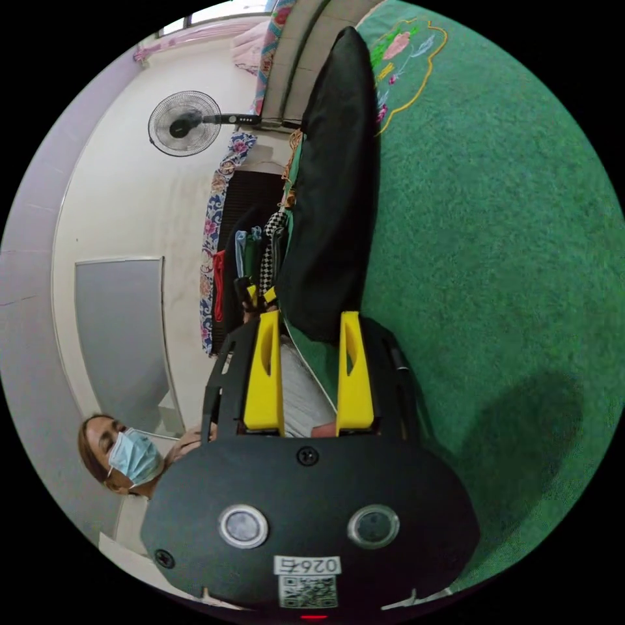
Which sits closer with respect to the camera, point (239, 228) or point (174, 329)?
point (239, 228)

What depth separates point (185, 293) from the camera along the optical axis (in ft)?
4.911

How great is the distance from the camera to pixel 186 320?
61.65 inches

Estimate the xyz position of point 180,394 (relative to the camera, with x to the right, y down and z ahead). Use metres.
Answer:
(-1.616, 0.948, 1.756)

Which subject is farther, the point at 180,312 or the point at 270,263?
the point at 180,312

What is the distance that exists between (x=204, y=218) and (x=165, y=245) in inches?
18.53

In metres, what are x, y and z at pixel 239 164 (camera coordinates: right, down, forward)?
(-0.656, -1.325, 1.202)

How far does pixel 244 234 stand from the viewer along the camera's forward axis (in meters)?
0.751

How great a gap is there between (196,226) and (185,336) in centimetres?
107.5

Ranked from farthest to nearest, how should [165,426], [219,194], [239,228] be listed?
[165,426]
[219,194]
[239,228]

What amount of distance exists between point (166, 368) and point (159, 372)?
0.158 m

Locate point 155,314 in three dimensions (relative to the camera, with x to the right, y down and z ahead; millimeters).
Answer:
(-1608, -15, 1456)

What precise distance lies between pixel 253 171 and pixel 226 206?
0.389 meters

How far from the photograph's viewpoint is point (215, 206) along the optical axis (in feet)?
4.074

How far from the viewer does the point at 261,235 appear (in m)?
0.810

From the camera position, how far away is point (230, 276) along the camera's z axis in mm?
828

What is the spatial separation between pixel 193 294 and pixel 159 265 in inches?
18.18

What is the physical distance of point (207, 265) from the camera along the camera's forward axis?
53.87 inches

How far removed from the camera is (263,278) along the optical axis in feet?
2.920

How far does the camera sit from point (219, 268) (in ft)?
2.636

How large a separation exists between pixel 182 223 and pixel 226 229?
51.5 centimetres

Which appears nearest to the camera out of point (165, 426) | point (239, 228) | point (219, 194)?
point (239, 228)

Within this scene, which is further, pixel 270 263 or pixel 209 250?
pixel 209 250
